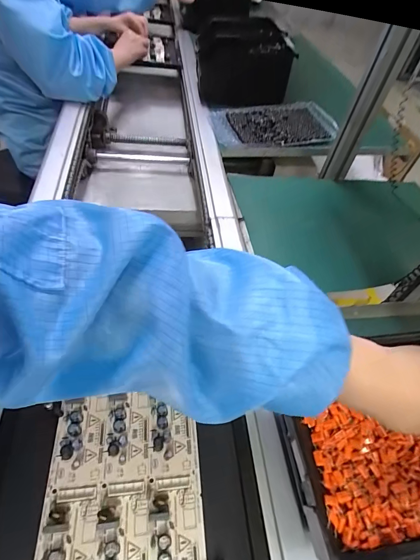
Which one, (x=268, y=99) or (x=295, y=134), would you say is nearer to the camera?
(x=295, y=134)

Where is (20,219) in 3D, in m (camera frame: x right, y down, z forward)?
(-0.109, -0.035, 0.184)

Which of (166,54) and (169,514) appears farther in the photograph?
(166,54)

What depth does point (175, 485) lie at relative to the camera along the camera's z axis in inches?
11.61

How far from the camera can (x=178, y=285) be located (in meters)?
0.21

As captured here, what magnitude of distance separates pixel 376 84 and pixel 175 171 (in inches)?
16.77

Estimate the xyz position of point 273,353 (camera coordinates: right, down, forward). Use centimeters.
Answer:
(3.9, 4.5, 19.3)

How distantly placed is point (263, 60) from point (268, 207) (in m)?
0.32

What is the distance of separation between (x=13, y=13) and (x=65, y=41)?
139 mm

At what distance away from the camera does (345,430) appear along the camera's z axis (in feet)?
0.95

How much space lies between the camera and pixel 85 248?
0.21 m

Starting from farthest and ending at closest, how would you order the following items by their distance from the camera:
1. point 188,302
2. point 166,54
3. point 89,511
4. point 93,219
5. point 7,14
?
point 166,54 → point 7,14 → point 89,511 → point 93,219 → point 188,302

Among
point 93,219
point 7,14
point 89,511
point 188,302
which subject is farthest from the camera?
point 7,14

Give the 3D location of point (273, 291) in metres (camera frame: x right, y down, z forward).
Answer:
(0.041, 0.008, 0.205)

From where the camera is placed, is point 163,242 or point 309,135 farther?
point 309,135

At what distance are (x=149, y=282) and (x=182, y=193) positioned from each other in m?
0.60

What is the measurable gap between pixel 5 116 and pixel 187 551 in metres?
0.93

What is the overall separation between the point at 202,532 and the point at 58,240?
0.889 ft

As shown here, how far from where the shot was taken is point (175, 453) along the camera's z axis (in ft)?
1.03

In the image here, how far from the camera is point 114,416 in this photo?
321mm

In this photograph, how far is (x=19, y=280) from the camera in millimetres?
170

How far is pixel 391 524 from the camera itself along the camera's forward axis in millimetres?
240

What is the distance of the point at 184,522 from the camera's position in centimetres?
28.1
